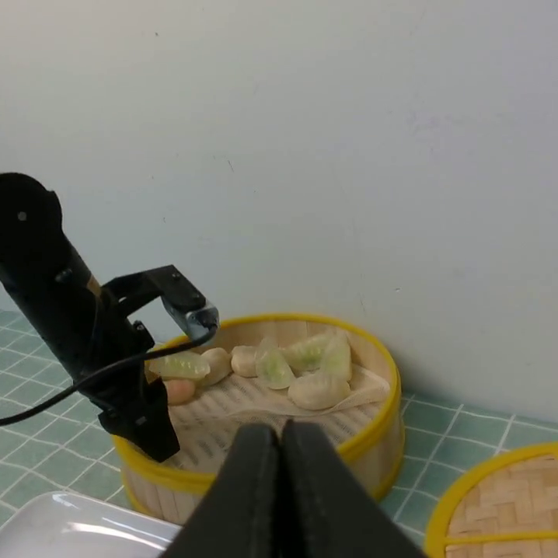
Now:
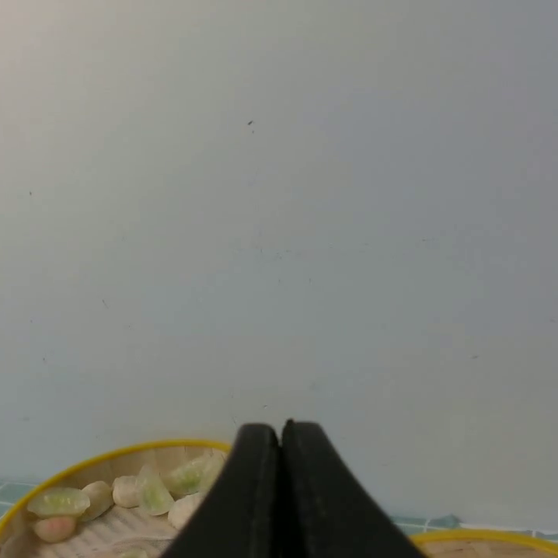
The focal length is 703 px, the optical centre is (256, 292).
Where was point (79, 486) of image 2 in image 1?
[199, 351]
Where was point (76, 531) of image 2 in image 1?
[196, 396]
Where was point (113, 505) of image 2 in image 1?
[232, 373]
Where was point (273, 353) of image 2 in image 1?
[415, 232]
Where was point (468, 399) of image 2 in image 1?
out of view
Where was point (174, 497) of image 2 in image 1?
[294, 373]
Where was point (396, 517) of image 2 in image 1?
[533, 419]
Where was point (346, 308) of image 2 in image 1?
[510, 188]
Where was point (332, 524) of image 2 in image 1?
on the gripper
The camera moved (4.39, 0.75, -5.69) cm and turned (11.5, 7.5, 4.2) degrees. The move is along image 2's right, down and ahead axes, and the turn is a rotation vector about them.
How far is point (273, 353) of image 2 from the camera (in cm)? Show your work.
Same point in image 1: (415, 232)
Lens distortion: small
Without the rotation = (415, 232) rotated by (-11.5, -7.5, -4.2) degrees = (321, 365)
Shift in x = 321 - 273 = 48 px
Pixels from centre = 321 - 256 = 65 px
Depth = (focal length * move right - pixels from centre * move ahead) / shift = (703 * 4.39 - 65 * (-5.69)) / 48 = (3086.17 - (-369.85)) / 48 = 3456.02 / 48 = 72.0 cm
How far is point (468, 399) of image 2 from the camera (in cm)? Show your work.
Same point in image 1: out of view, so can't triangulate
Estimated depth: about 65.3 cm
